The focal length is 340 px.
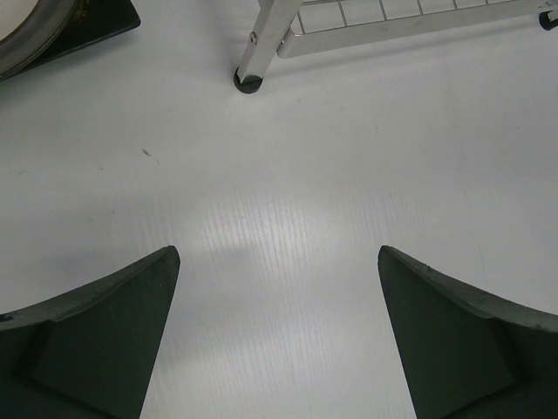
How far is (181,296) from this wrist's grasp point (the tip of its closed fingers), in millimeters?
141

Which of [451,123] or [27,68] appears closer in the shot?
[27,68]

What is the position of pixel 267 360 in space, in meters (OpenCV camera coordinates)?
(-0.012, 0.117, 0.276)

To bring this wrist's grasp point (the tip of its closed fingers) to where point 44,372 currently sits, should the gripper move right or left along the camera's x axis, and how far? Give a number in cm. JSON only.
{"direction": "left", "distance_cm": 4.5}

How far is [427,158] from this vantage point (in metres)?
0.335

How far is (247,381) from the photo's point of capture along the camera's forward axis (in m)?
0.270

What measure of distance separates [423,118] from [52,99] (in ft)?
1.051

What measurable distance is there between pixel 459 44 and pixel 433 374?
0.374m

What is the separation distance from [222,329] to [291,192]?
0.124m

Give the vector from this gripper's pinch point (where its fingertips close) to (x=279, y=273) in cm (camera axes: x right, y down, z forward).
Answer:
(0.0, 3.1, 13.5)

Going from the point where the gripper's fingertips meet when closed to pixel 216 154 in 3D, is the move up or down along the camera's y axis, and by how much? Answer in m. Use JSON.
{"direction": "up", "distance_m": 0.066}

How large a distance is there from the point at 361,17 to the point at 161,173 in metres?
0.237

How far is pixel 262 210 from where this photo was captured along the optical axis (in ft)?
0.932

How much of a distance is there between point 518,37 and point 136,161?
0.428 metres

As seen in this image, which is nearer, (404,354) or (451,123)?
(404,354)

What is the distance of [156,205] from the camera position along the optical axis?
26.0 centimetres

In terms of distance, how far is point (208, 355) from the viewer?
10.37 inches

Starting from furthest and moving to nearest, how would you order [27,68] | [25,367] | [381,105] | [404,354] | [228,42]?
[381,105], [228,42], [27,68], [404,354], [25,367]

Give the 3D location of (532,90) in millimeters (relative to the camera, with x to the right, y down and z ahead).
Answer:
(284, -141, 384)

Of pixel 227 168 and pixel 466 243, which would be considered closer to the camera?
pixel 227 168

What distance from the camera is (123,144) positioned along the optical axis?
0.257 m

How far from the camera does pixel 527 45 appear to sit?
386mm

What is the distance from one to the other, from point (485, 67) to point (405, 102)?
0.115 meters

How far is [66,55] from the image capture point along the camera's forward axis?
0.820 feet

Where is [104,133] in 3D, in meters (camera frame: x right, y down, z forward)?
(-0.132, -0.060, 0.253)

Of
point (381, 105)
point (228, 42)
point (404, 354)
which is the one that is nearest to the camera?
point (404, 354)

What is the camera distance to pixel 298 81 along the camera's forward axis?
302mm
